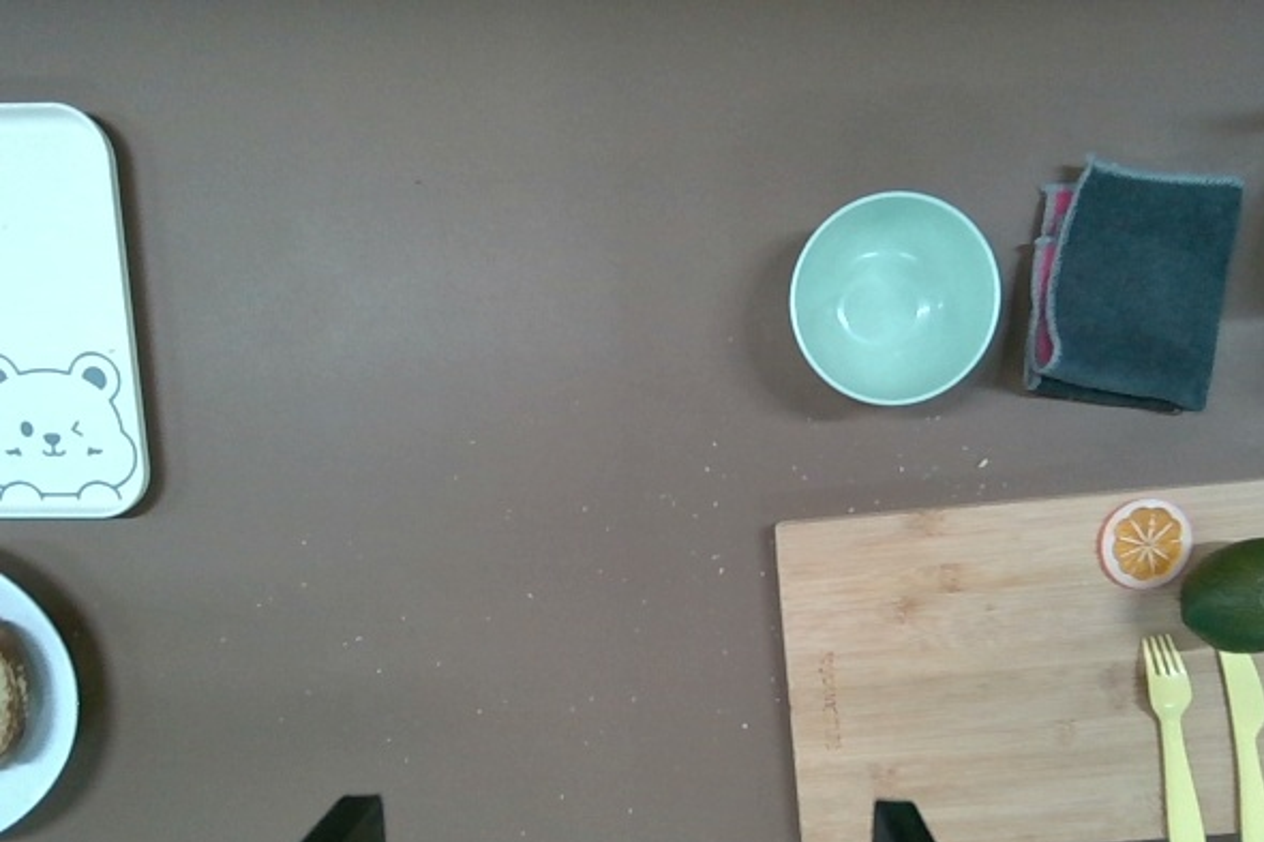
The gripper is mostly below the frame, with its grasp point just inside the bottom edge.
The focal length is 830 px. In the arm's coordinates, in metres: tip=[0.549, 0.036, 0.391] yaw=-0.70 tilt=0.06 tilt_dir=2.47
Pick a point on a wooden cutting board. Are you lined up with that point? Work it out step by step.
Wooden cutting board: at (965, 665)
Spot straight below the gripper: (706, 537)
Error right in the picture ≈ 0.170 m
Error up in the picture ≈ -0.083 m
Picture right, in the arm's axes = (cos(yaw), sin(yaw)) = (cos(-0.70), sin(-0.70)) = (0.765, -0.644)
Picture up, in the arm's axes = (-sin(yaw), cos(yaw)) = (0.644, 0.765)
Move = error right × picture right + error up × picture up = 0.170 × (0.765, -0.644) + (-0.083) × (0.644, 0.765) = (0.077, -0.173) m
Target = tip + move = (0.549, 0.036) + (0.077, -0.173) = (0.626, -0.137) m
Distance to move = √(0.077² + (-0.173)²) = 0.189 m
Lined up (within 0.02 m)? 0.189 ≥ 0.02, so no
